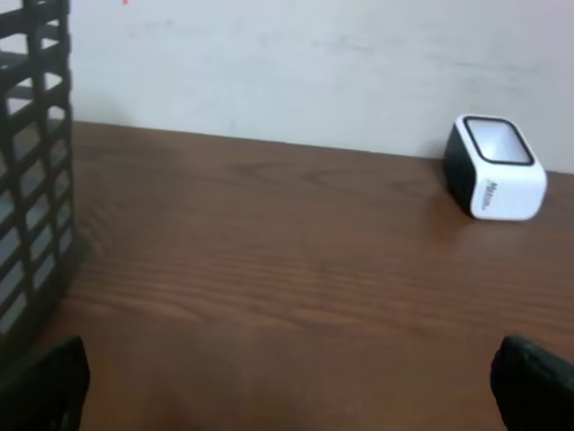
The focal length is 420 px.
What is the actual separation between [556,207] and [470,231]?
159 millimetres

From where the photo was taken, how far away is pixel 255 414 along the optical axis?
265 millimetres

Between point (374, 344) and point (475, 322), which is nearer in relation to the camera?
point (374, 344)

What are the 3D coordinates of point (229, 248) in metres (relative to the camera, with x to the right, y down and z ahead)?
(-0.054, 0.030, 0.398)

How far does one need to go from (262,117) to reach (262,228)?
22.3cm

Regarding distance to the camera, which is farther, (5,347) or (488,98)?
(488,98)

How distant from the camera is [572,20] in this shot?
1.728ft

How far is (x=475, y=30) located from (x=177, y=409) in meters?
0.544

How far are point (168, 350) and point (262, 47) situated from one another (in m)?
0.402

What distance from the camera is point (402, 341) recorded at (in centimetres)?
32.5

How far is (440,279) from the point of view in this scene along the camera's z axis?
0.392m

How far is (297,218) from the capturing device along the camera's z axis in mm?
453

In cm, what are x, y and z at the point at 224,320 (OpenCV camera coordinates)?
(-4.8, 8.0, 32.4)

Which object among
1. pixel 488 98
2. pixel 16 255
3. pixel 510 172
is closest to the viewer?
pixel 16 255

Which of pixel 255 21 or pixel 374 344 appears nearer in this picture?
pixel 374 344

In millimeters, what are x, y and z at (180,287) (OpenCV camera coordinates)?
(-88, 59, 350)

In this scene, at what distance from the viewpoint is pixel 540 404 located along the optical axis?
0.256 ft

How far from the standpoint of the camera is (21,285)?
0.829 ft

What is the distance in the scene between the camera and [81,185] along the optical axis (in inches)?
18.08

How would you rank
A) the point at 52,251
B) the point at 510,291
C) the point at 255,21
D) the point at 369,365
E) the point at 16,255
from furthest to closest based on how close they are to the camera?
the point at 255,21 > the point at 510,291 > the point at 369,365 > the point at 52,251 > the point at 16,255

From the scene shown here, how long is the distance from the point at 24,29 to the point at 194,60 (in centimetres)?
36.7

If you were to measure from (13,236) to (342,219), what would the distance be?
0.312 m

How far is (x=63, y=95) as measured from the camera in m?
0.261
